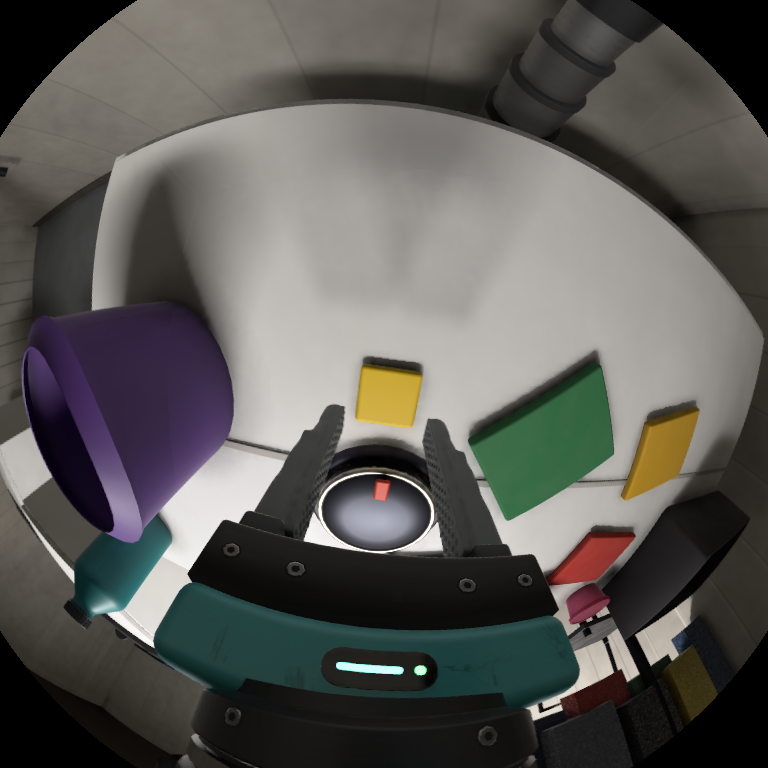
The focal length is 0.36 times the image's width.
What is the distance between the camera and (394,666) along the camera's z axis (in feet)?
0.091

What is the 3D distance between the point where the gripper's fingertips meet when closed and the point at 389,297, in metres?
0.099

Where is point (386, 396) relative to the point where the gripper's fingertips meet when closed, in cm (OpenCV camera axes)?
(0.2, -1.5, 5.4)

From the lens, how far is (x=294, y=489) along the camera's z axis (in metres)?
0.084

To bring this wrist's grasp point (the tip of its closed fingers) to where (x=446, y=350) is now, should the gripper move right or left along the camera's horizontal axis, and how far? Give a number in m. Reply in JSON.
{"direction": "right", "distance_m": 0.050}

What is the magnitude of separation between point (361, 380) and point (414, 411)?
5.0cm

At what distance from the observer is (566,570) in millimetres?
291

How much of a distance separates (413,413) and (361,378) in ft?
0.169

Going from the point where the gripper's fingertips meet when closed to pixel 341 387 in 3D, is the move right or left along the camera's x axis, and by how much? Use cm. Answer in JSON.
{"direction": "left", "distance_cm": 3.6}

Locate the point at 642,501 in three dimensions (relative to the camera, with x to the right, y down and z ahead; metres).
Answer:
(0.414, 0.188, 0.272)

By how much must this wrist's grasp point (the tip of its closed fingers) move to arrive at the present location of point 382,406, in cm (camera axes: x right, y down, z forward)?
(-0.2, -0.6, 5.7)

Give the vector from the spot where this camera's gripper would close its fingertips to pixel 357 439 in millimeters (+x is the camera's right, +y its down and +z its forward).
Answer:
(-24, 25, 76)

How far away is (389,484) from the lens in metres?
0.221

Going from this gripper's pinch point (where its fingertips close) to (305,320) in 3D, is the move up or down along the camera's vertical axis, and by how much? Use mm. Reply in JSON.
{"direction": "up", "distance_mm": 76}

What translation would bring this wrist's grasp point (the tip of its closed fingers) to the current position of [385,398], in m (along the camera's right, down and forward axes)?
(0.001, -0.013, 0.055)

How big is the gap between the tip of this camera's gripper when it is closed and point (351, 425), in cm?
7.8

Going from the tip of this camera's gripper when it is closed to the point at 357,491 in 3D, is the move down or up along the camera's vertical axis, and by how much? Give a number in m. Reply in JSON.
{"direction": "down", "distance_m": 0.071}

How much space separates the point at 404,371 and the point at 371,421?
5.0 centimetres

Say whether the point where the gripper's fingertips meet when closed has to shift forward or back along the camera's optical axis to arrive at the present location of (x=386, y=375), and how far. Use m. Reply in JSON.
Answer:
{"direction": "forward", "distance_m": 0.049}

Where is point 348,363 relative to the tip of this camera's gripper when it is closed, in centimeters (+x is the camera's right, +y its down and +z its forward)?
(-2.9, -4.1, 5.5)
